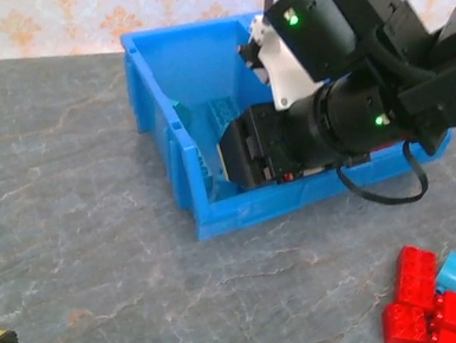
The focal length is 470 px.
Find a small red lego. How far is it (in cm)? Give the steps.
Location: (404, 322)
Edges: (383, 326), (425, 326)
Span in pixels = 425 - 383 = 42 px
Real span ≈ 3.5 cm
Distance = focal length × real span / span in pixels = 470 × 3.5 / 42 = 39.2 cm
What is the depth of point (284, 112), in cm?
37.2
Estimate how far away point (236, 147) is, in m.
0.391
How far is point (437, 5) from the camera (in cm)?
77.0
